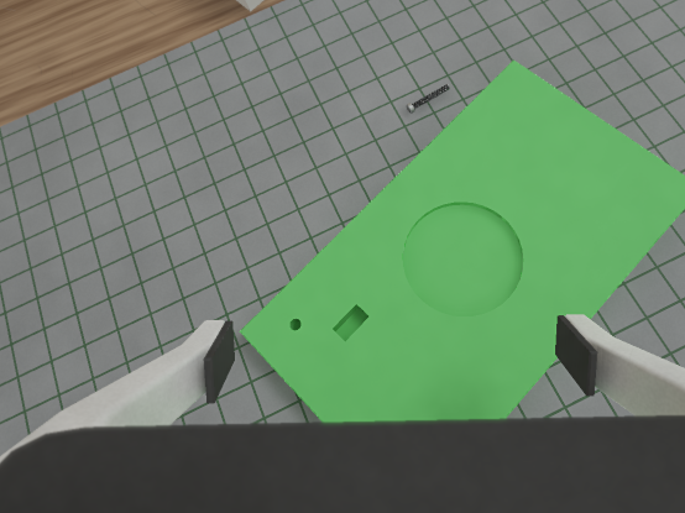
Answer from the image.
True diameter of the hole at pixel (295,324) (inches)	0.2 inches
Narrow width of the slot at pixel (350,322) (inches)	0.3 inches
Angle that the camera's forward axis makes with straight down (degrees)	19 degrees
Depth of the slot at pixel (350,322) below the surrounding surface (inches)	0.3 inches
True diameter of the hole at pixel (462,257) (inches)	1.9 inches
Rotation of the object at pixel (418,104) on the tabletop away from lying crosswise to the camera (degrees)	29 degrees
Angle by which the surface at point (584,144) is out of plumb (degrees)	90 degrees
